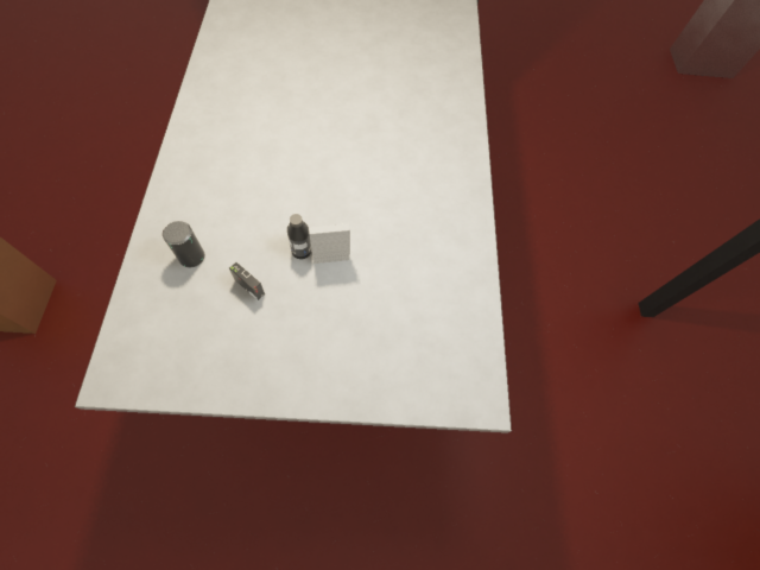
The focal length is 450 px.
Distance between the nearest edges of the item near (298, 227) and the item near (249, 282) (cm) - 12 cm
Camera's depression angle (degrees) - 64°
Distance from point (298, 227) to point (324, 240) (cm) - 7 cm
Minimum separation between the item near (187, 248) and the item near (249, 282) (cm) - 10 cm
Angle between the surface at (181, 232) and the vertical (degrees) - 89°
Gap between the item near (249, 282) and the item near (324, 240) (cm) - 15 cm
